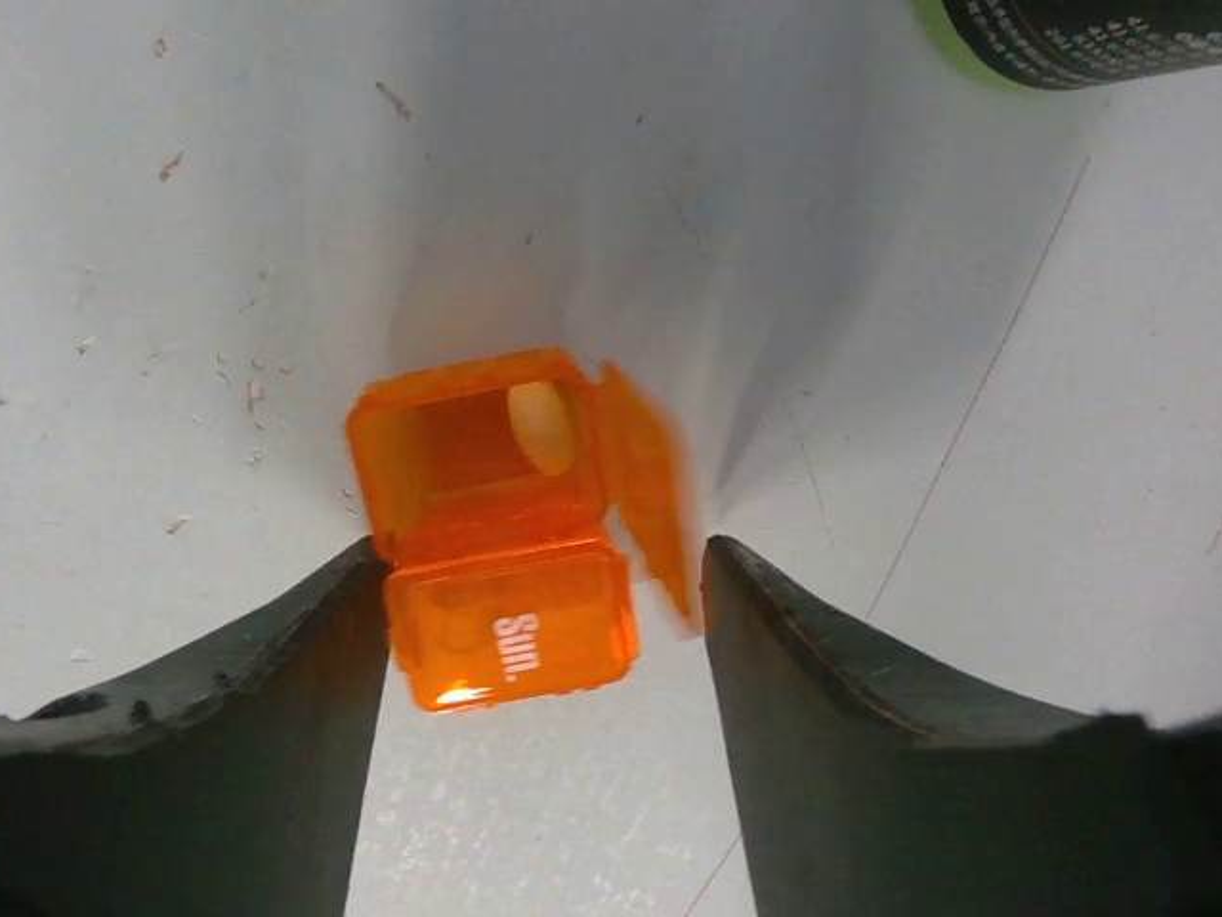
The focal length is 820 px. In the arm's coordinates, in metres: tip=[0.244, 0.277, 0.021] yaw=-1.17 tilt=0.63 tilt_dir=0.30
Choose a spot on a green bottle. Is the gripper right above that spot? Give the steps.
Green bottle: pixel (1030, 42)
Spot straight below the gripper: (548, 556)
Gap right in the image ≈ 0.069 m
Gap up in the image ≈ 0.083 m
Image right, in the arm's axes = (cos(yaw), sin(yaw)) = (cos(-1.17), sin(-1.17)) = (0.390, -0.921)
Image up, in the arm's axes = (-sin(yaw), cos(yaw)) = (0.921, 0.390)
Move = gap right × image right + gap up × image up = 0.069 × (0.390, -0.921) + 0.083 × (0.921, 0.390) = (0.103, -0.031) m
Goal = tip + move = (0.244, 0.277) + (0.103, -0.031) = (0.347, 0.246) m
Length of the move = √(0.103² + (-0.031)²) = 0.108 m
Lined up (within 0.02 m)? 0.108 ≥ 0.02, so no
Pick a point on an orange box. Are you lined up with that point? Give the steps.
Orange box: pixel (506, 447)
Spot straight below the gripper: (548, 556)
Gap right in the image ≈ -0.007 m
Gap up in the image ≈ 0.022 m
Image right, in the arm's axes = (cos(yaw), sin(yaw)) = (cos(-1.17), sin(-1.17)) = (0.390, -0.921)
Image up, in the arm's axes = (-sin(yaw), cos(yaw)) = (0.921, 0.390)
Move = gap right × image right + gap up × image up = -0.007 × (0.390, -0.921) + 0.022 × (0.921, 0.390) = (0.018, 0.015) m
Goal = tip + move = (0.244, 0.277) + (0.018, 0.015) = (0.262, 0.292) m
Length of the move = √(0.018² + 0.015²) = 0.023 m
Lined up (within 0.02 m)? 0.023 ≥ 0.02, so no
